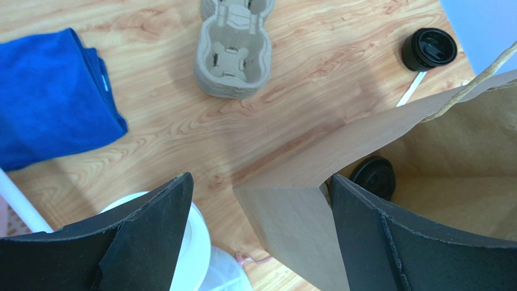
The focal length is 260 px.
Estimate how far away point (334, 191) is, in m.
0.139
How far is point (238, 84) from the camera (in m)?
0.366
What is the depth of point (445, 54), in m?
0.551
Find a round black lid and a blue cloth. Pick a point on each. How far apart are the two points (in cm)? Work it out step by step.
Round black lid: at (375, 177), depth ≈ 37.2 cm
Blue cloth: at (48, 121), depth ≈ 34.0 cm
Gap across the image ≈ 44.8 cm
Depth gap = 37.2 - 34.0 = 3.2 cm
Total distance = √(gap across the image² + depth gap²) = √(44.8² + 3.2²) = 44.9 cm
